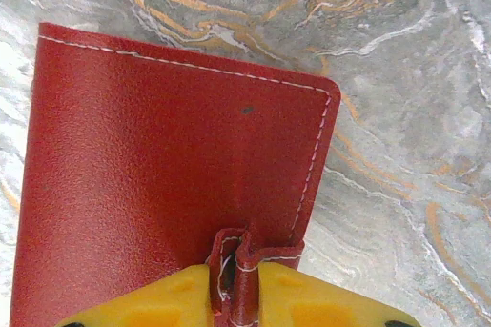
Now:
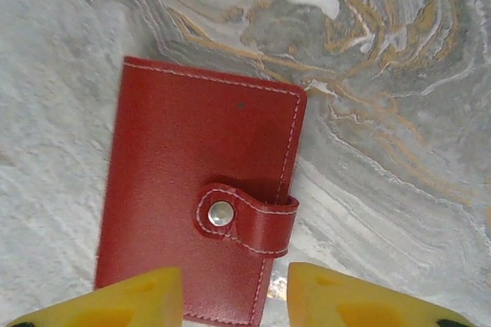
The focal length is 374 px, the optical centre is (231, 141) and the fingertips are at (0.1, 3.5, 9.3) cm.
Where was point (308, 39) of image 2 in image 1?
out of view
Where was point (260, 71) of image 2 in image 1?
[139, 8]
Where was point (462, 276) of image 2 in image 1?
[393, 284]
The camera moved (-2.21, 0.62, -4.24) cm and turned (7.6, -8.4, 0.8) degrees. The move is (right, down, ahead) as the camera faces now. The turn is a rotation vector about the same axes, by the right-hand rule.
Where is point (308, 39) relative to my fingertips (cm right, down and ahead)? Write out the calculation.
Match in image 1: out of view, so can't triangulate
Estimated depth ≈ 14.5 cm
Right of the camera = (x - centre x) × depth / focal length = (308 - 231) × 14.5 / 374 = 3.0 cm
Down from the camera = (y - centre y) × depth / focal length = (39 - 141) × 14.5 / 374 = -4.0 cm
From the fingertips = (right, down, depth) - fingertips = (3.0, -4.0, 14.5) - (0.1, 3.5, 9.3) = (2.9, -7.5, 5.2) cm
Between the fingers? no
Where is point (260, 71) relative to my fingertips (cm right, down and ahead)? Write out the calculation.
Match in image 1: (139, 8)
Lens distortion: small
With the camera's turn undone = (139, 8) rotated by (-7.6, 8.4, -0.8) degrees = (196, 65)
Parallax in x = 196 - 260 = -64 px
Pixels from centre = 196 - 231 = -35 px
Depth = (focal length × move right - pixels from centre × move ahead) / parallax = (374 × (-2.21) - (-35) × (-4.24)) / (-64) = (-826.54 - 148.4) / (-64) = -974.94 / (-64) = 15.2 cm
Right of the camera = (x - centre x) × depth / focal length = (260 - 231) × 15.2 / 374 = 1.2 cm
Down from the camera = (y - centre y) × depth / focal length = (71 - 141) × 15.2 / 374 = -2.8 cm
From the fingertips = (right, down, depth) - fingertips = (1.2, -2.8, 15.2) - (0.1, 3.5, 9.3) = (1.1, -6.3, 5.9) cm
Between the fingers? no
